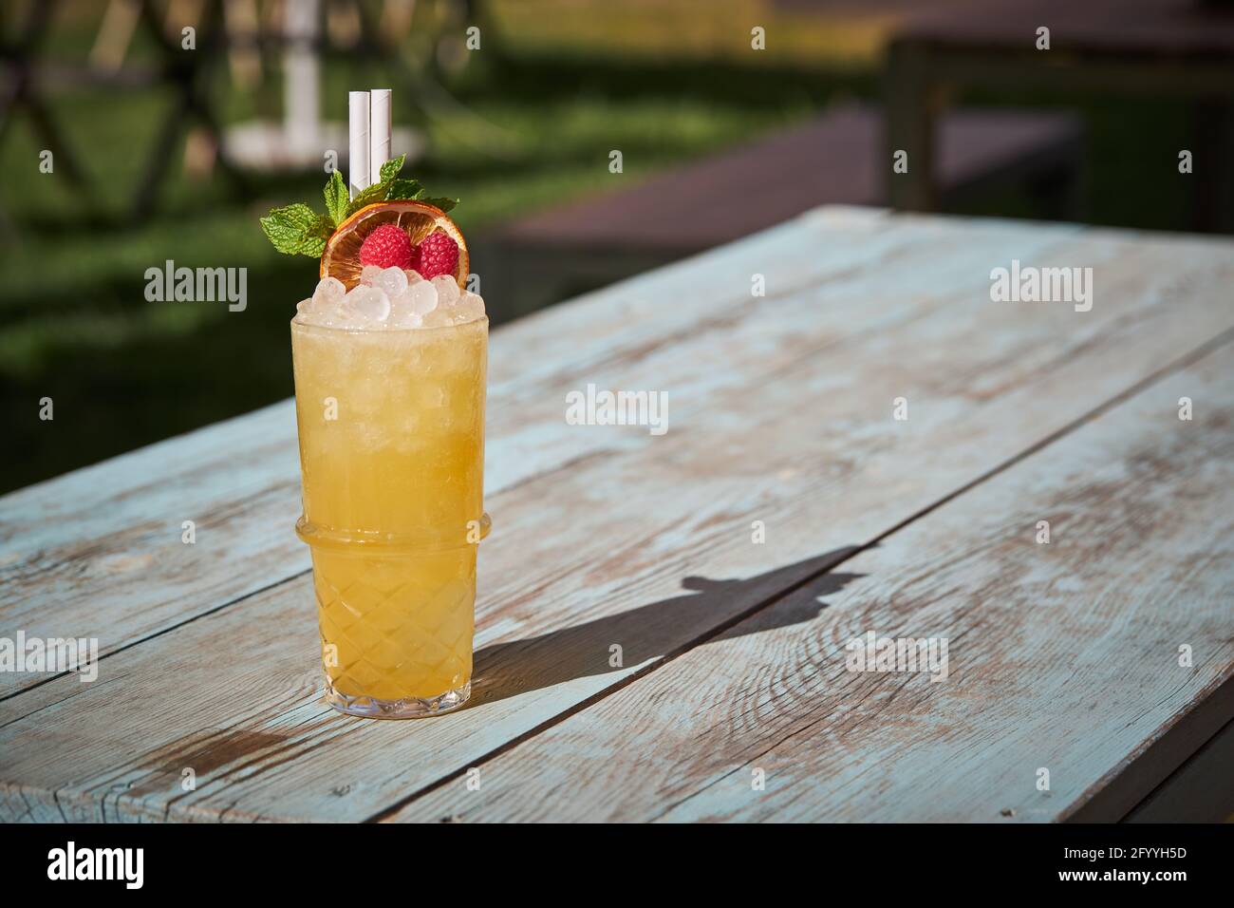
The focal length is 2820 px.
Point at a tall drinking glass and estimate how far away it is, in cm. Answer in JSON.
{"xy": [391, 509], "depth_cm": 115.9}
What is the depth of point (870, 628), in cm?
128.9
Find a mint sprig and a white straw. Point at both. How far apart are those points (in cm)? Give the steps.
Mint sprig: at (338, 209), depth ≈ 116.0 cm
White straw: at (358, 140), depth ≈ 115.7 cm
Difference in the image plane ≈ 2.9 cm
Depth difference = 116.0 - 115.7 = 0.3 cm
Straight-line distance = sqrt(difference in the image plane^2 + depth difference^2) = sqrt(2.9^2 + 0.3^2) = 2.9 cm
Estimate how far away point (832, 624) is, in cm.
129.6
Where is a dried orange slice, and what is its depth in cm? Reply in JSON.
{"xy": [375, 217], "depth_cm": 115.2}
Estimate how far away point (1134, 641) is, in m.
1.274
